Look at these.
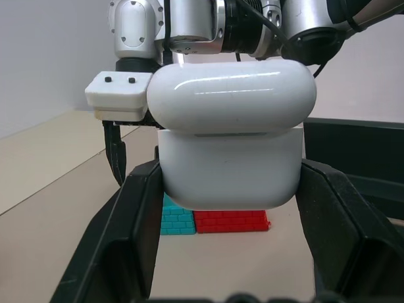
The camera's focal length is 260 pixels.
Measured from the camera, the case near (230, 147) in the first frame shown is 8.4 cm away.
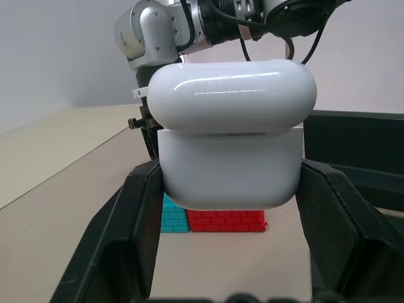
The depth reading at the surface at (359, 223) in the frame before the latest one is 5.9 cm.
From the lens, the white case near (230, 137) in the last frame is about 8.3 cm away.
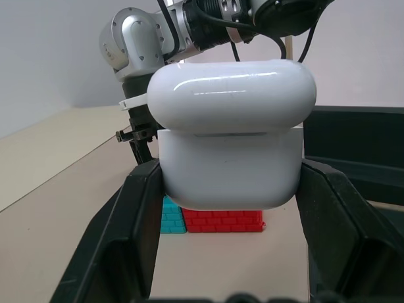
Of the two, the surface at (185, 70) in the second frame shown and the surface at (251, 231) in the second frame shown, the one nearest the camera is the surface at (185, 70) in the second frame shown.
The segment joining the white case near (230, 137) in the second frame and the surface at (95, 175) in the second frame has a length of 35.3 cm.
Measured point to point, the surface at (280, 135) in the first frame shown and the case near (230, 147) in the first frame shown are 1.7 cm apart.
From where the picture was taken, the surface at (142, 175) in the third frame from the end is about 8.2 cm away.
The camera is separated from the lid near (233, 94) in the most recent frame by 7.0 cm.
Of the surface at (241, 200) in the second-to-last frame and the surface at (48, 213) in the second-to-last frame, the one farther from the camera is the surface at (48, 213) in the second-to-last frame.
